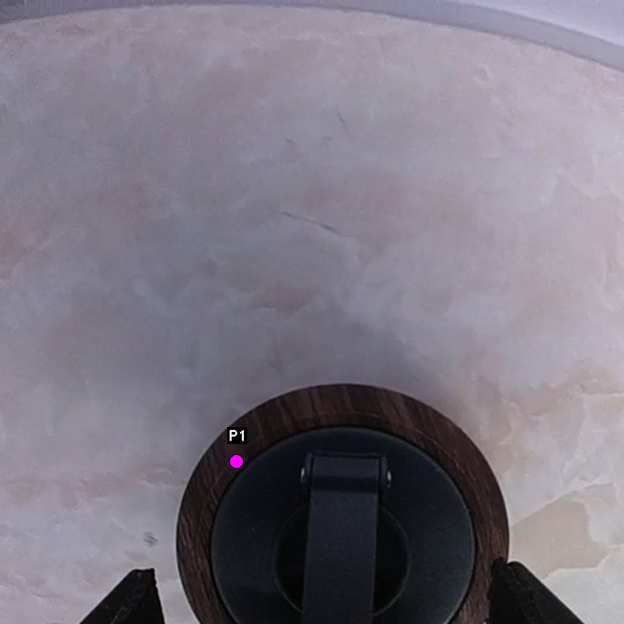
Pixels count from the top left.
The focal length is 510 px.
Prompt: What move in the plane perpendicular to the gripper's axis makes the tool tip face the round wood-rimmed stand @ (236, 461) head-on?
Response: 0.023 meters left / 0.004 meters up

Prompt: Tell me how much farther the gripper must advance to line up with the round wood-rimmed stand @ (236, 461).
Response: 0.039 meters

